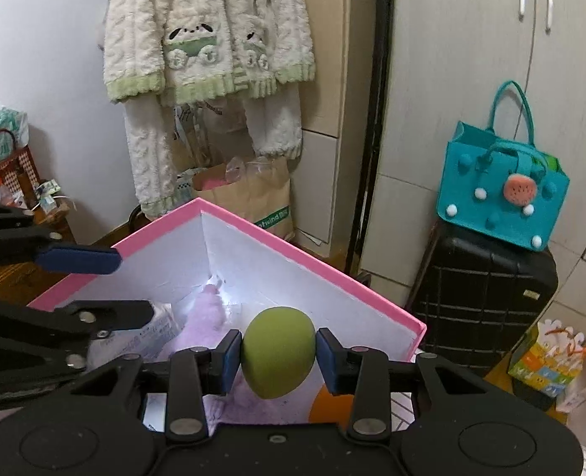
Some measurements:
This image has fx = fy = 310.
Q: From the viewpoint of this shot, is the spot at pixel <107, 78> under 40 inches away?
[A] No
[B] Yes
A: B
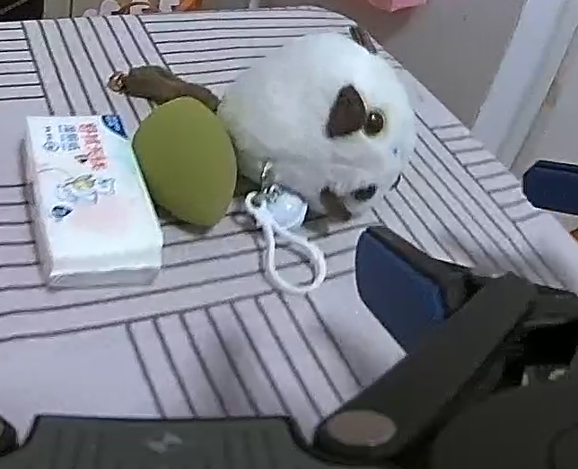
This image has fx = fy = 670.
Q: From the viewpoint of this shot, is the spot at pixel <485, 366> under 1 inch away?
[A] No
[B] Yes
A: A
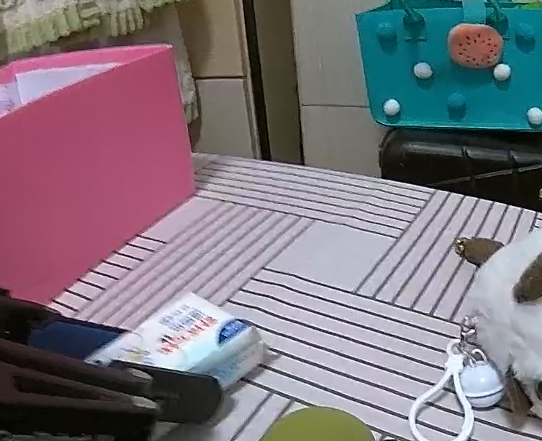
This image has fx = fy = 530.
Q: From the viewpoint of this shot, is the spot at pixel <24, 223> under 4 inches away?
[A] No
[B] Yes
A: A
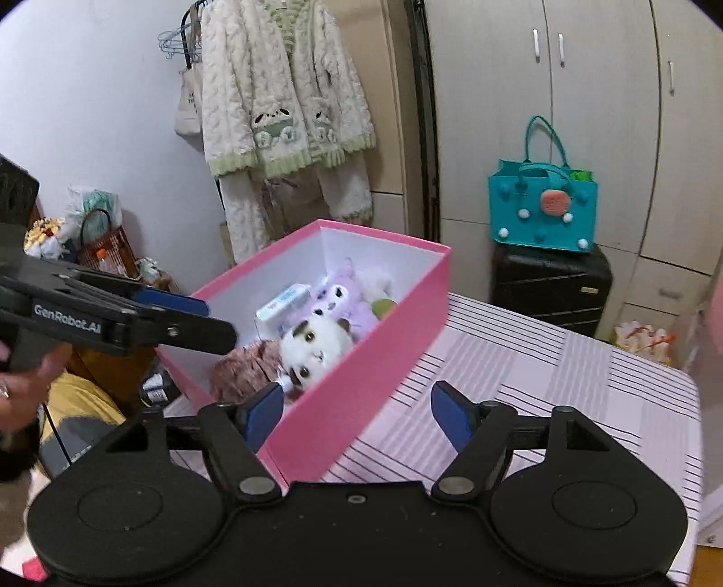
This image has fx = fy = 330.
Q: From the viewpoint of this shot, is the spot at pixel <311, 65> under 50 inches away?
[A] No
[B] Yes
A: B
